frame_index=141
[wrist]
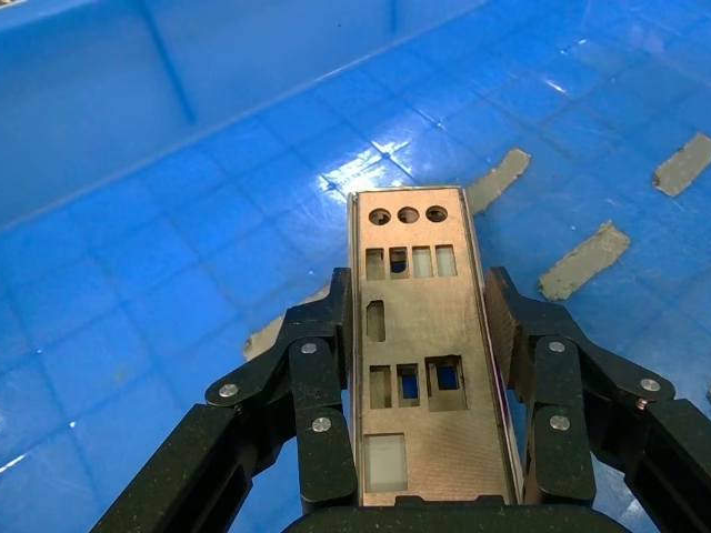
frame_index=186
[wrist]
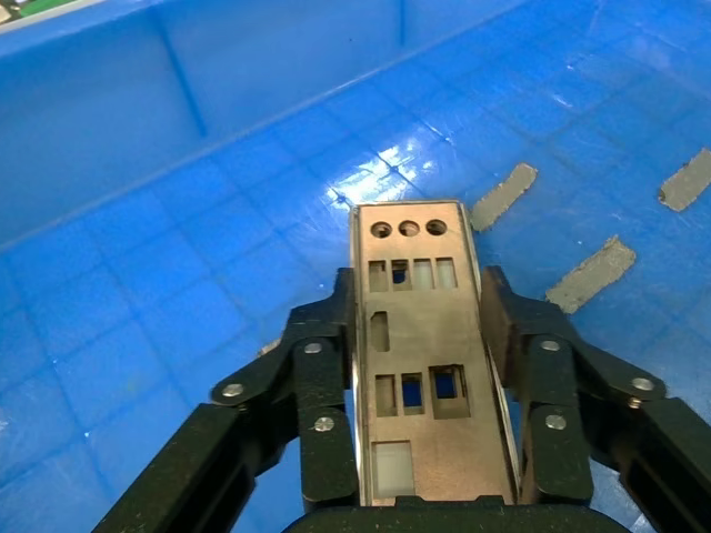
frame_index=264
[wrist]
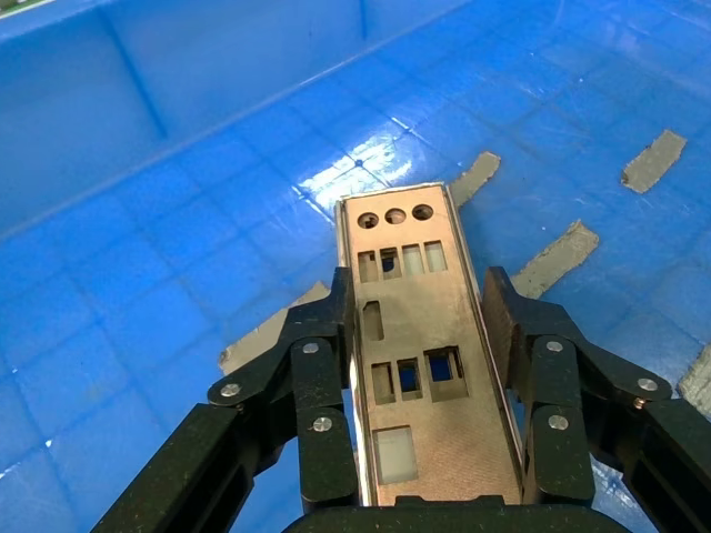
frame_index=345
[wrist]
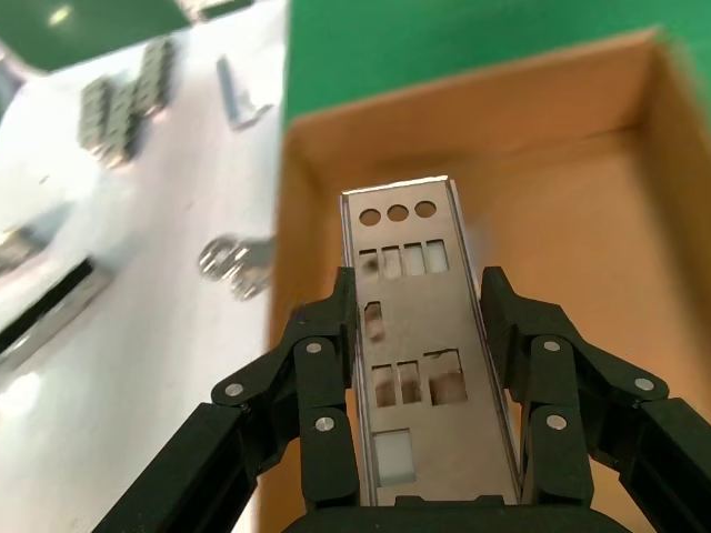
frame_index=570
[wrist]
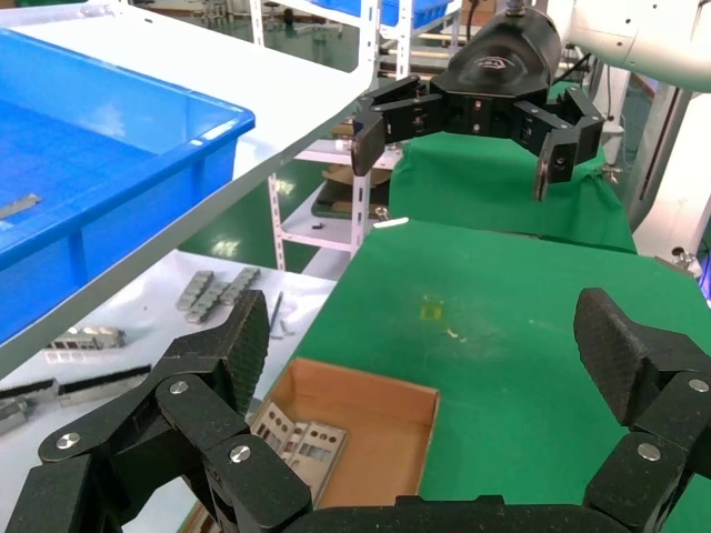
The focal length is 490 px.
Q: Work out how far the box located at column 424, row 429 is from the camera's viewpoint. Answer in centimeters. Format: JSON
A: {"estimate_cm": 54.5}
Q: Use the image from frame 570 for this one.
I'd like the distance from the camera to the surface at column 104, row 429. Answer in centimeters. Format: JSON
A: {"estimate_cm": 9.6}
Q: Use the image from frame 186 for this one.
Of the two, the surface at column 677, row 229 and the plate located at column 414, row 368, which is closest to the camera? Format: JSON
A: {"estimate": "plate located at column 414, row 368"}
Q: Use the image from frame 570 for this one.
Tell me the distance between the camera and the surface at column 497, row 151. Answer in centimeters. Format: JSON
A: {"estimate_cm": 139.0}
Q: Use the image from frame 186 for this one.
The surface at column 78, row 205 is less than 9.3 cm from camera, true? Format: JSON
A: {"estimate": false}
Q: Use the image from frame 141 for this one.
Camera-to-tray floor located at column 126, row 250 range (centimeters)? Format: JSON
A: {"estimate_cm": 18.7}
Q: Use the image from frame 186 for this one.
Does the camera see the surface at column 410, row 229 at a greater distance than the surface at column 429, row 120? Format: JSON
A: {"estimate": false}
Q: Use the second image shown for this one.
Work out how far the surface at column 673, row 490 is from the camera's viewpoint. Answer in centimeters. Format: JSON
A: {"estimate_cm": 8.3}
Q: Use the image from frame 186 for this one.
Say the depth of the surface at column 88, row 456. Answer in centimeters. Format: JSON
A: {"estimate_cm": 14.9}
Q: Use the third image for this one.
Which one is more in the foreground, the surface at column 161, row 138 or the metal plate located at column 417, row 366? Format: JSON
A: {"estimate": "metal plate located at column 417, row 366"}
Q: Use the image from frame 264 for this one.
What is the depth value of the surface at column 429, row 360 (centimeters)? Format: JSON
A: {"estimate_cm": 15.4}
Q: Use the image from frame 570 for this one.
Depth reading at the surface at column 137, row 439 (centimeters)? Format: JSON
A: {"estimate_cm": 9.9}
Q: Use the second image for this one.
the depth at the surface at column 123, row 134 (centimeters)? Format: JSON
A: {"estimate_cm": 19.3}
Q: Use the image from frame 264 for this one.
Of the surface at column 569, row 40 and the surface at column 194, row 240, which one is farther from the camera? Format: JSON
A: {"estimate": "surface at column 569, row 40"}
